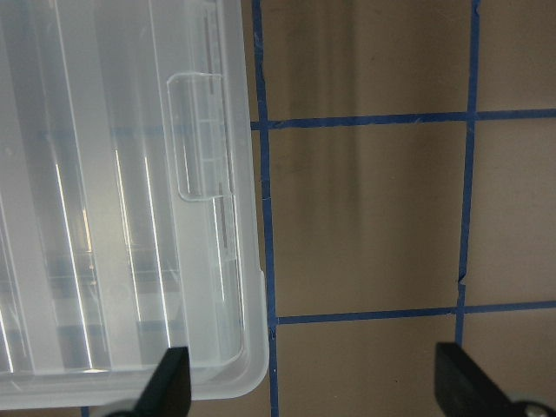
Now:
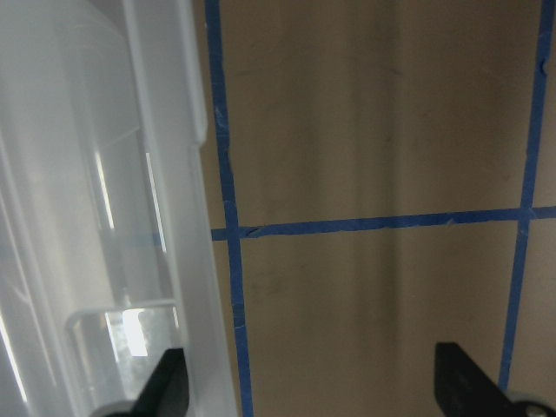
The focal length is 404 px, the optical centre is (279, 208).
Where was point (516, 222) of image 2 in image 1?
[465, 122]
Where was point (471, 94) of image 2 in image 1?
[428, 27]
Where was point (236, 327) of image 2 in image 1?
[263, 199]
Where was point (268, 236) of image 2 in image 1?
[288, 128]
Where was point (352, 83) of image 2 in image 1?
[347, 18]
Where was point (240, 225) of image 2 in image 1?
[268, 119]
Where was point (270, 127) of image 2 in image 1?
[291, 47]
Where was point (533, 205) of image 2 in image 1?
[477, 110]
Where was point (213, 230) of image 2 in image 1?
[251, 122]
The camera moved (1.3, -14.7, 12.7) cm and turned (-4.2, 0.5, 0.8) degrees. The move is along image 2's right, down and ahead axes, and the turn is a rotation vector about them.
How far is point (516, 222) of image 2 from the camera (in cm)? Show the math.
Same point in image 1: (465, 122)
Lens distortion: small
With the camera's turn undone = (465, 122) rotated by (4.2, -0.5, -0.8) degrees = (463, 88)
Disparity in y = 88 - 222 = -134 px
Pixels from centre = 88 - 208 = -120 px
Depth = (focal length * move down - pixels from centre * move ahead) / disparity = (404 * (-14.7) - (-120) * 12.7) / (-134) = (-5938.8 - (-1524)) / (-134) = -4414.8 / (-134) = 32.9 cm
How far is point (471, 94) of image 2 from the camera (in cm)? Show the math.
Same point in image 1: (428, 27)
Lens distortion: small
With the camera's turn undone = (428, 27) rotated by (4.2, -0.5, -0.8) degrees = (427, -11)
Disparity in y = -11 - 94 = -105 px
Pixels from centre = -11 - 208 = -219 px
Depth = (focal length * move down - pixels from centre * move ahead) / disparity = (404 * (-14.7) - (-219) * 12.7) / (-105) = (-5938.8 - (-2781.3)) / (-105) = -3157.5 / (-105) = 30.1 cm
